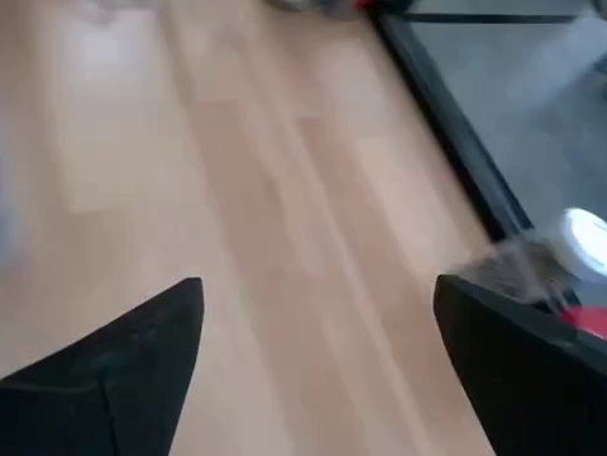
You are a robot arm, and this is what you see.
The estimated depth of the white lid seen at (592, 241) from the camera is 10.6 inches.
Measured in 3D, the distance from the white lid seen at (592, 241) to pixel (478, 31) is 93.9 inches.
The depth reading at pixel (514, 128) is 79.0 inches.
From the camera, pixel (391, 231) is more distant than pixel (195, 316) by 10.2 inches.
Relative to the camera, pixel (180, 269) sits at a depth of 10.8 inches.
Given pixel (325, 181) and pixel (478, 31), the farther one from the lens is pixel (478, 31).
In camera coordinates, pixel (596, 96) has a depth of 95.3 inches.
